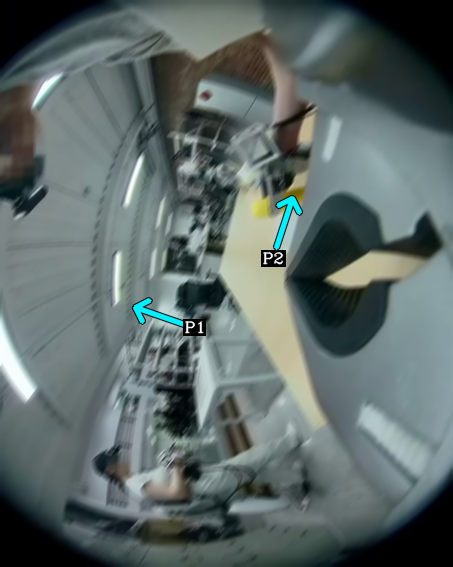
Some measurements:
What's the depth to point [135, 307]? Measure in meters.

4.60m

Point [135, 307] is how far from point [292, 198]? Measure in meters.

5.71m

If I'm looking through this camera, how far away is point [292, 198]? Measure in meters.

0.27m

